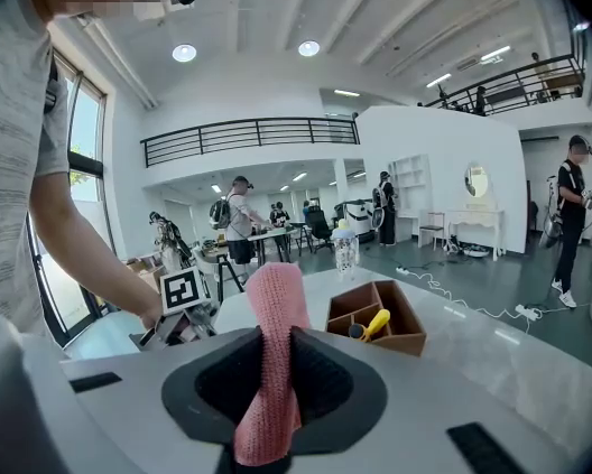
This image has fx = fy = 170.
<question>Length of the straight line joining pixel [286, 280] and pixel [240, 165]? Measure in feet. Format: JSON</question>
<answer>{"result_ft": 14.7}</answer>
<question>Which one is more in the foreground, pixel [240, 165] or the pink cloth @ [276, 294]? Format: JSON</question>
<answer>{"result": "pink cloth @ [276, 294]"}</answer>
<question>Pixel [347, 214] — depth? Measure in feet. Format: JSON</question>
<answer>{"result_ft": 14.1}</answer>
<question>Compute the depth of pixel [369, 98] in camera coordinates. Measure in feet. Format: JSON</question>
<answer>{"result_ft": 15.2}</answer>
<question>hey which is further back, pixel [362, 159] or pixel [191, 149]
Format: JSON</question>
<answer>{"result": "pixel [362, 159]"}</answer>
<question>Say the depth of pixel [286, 280]. Measure in feet. Format: JSON</question>
<answer>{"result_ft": 0.4}</answer>
<question>Depth estimate for pixel [262, 91], please. Measure in feet. Format: JSON</question>
<answer>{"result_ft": 12.7}</answer>
